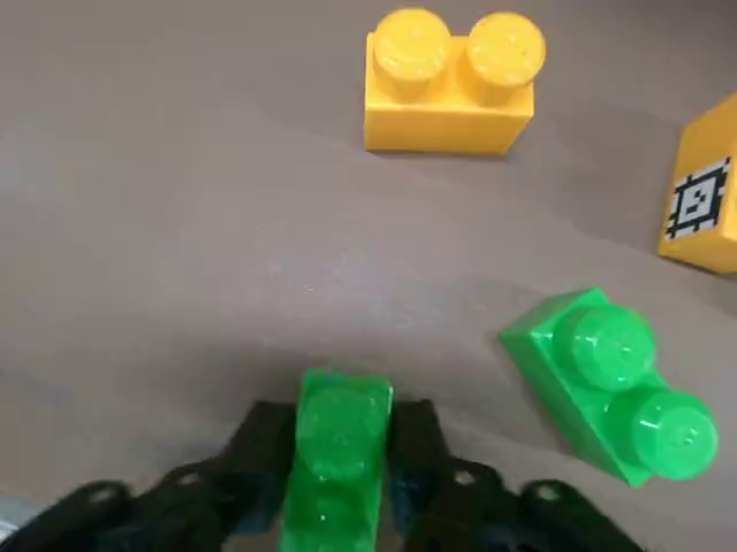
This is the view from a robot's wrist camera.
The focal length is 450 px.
Tell me the distance from the viewpoint to the spot at pixel x=600, y=250. Tell me briefly.

19.6cm.

What depth does the camera see the spot at pixel x=58, y=404 at? Answer in a sentence.

That's 17.9cm.

What distance separates the spot at pixel x=274, y=182 from the small green studded brick at x=336, y=443? Tell me briefly.

roughly 11.9cm

The small green studded brick at x=336, y=443: more than 20cm from the lens or not?

no

Let me check the distance from the spot at pixel x=382, y=106 to the spot at pixel x=58, y=404. Tell me briefly.

Approximately 17.5cm.

How far does the spot at pixel x=274, y=182 lie from the point of view of this shot? Tell me briefly.

Depth: 19.4cm.

